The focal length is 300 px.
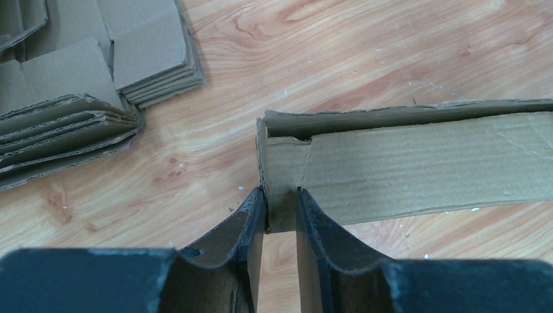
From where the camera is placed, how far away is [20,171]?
183mm

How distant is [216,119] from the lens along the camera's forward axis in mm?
251

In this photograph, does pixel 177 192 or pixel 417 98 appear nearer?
pixel 177 192

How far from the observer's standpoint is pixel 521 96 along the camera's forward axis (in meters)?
0.266

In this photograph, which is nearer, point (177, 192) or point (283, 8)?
point (177, 192)

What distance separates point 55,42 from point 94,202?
12.8cm

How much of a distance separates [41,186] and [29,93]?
0.231 feet

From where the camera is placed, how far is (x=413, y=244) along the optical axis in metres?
0.237

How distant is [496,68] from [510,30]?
0.144 feet

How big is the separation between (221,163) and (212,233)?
6.13 inches

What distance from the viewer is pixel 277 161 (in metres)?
0.150

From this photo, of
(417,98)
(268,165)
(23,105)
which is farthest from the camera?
(417,98)

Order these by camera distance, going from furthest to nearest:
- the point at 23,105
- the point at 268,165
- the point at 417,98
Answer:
the point at 417,98 → the point at 23,105 → the point at 268,165

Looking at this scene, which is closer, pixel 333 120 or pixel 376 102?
pixel 333 120

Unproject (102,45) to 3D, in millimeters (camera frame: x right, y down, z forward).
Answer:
(-135, -86, 236)

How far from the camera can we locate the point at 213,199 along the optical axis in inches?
9.39

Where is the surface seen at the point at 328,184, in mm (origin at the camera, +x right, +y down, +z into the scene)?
(26, 14, 151)

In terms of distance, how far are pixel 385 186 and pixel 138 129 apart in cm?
17.7

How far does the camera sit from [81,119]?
0.576 feet

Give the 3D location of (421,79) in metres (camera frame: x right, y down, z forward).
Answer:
(0.130, -0.069, 0.265)

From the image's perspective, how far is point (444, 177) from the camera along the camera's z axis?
152mm

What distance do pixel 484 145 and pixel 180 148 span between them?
0.682 ft

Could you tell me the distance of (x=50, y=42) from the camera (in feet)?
0.775
